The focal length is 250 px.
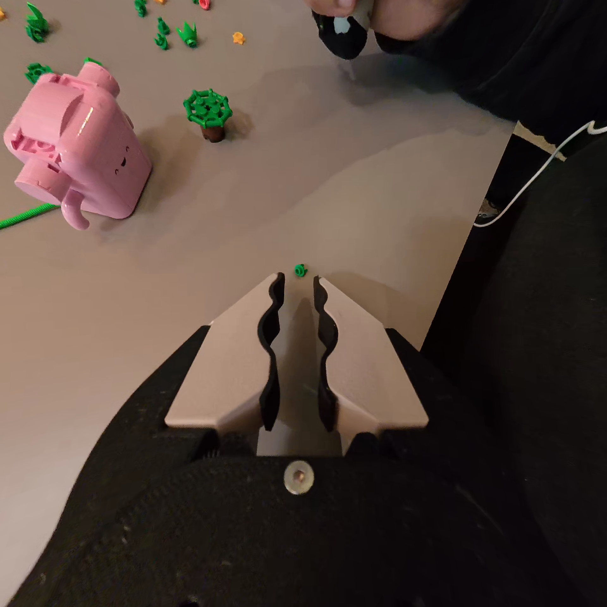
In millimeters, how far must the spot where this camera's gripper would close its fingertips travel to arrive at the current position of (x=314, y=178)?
86

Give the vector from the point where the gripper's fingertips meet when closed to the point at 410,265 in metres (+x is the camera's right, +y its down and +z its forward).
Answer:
(0.077, -0.013, 0.031)

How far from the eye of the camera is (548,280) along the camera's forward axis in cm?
14.6

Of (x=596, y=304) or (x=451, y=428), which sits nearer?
(x=451, y=428)

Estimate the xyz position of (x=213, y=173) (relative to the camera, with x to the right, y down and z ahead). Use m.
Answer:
(-0.063, -0.090, 0.176)

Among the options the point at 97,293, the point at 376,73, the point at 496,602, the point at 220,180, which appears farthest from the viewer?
the point at 376,73

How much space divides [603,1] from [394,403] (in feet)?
0.911

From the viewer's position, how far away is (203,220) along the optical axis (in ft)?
0.550

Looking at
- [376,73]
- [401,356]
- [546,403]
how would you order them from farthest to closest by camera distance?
[376,73]
[546,403]
[401,356]

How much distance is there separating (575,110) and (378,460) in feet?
1.006

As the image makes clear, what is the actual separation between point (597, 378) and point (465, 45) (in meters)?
0.225

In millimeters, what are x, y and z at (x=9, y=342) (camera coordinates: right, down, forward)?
(-157, 21, 136)

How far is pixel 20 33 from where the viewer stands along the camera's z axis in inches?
6.98

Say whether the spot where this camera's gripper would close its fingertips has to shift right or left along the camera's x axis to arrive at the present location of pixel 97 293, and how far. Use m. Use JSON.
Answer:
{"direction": "left", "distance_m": 0.120}

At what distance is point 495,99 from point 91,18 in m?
0.318

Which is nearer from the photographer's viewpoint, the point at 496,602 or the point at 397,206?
the point at 496,602

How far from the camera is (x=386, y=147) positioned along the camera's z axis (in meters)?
0.204

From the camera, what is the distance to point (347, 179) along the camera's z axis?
0.192m

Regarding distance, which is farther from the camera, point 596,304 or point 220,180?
point 220,180

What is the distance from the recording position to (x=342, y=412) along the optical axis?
7.0 centimetres

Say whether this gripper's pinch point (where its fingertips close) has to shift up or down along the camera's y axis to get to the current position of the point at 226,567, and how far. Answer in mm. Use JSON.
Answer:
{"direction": "down", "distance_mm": 55}

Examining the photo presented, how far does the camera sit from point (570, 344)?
124 mm

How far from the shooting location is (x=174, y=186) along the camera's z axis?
0.558 ft

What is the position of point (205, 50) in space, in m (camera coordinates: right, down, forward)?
(-0.077, -0.197, 0.198)

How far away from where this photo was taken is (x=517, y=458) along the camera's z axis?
12.3 cm

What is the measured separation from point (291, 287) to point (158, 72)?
0.619 ft

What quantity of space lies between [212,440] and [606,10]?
0.314m
